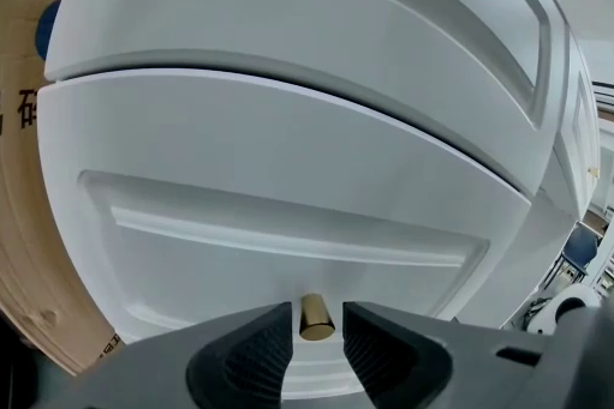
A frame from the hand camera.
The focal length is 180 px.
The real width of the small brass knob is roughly 2.0cm.
